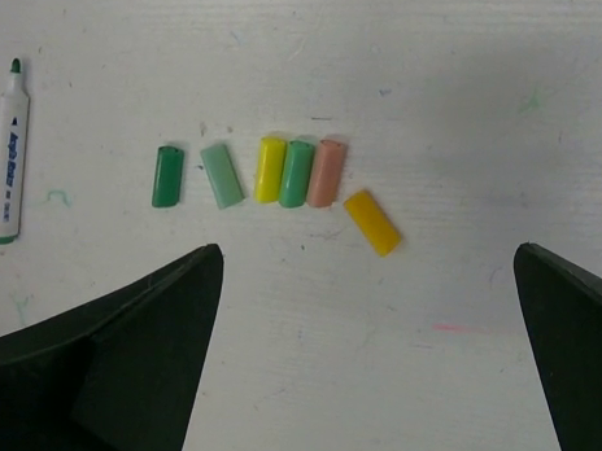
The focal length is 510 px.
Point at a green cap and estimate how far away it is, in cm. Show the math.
Pixel: (300, 152)
Edge pixels: (290, 206), (302, 141)
Size in the image = sqrt((302 - 290)**2 + (206 - 141)**2) = 66 px
Physical size ~ 3.1 cm
Depth = focal length * physical size / size in the image = 510 * 3.1 / 66 = 24.0 cm
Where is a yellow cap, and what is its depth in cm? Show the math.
Pixel: (366, 211)
Edge pixels: (353, 195), (392, 249)
Size in the image = sqrt((392 - 353)**2 + (249 - 195)**2) = 67 px
Physical size ~ 3.1 cm
Depth = focal length * physical size / size in the image = 510 * 3.1 / 67 = 23.6 cm
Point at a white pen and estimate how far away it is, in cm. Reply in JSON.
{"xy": [14, 104], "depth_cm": 27.1}
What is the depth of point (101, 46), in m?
0.257
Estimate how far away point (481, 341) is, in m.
0.245
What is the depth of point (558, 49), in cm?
20.4
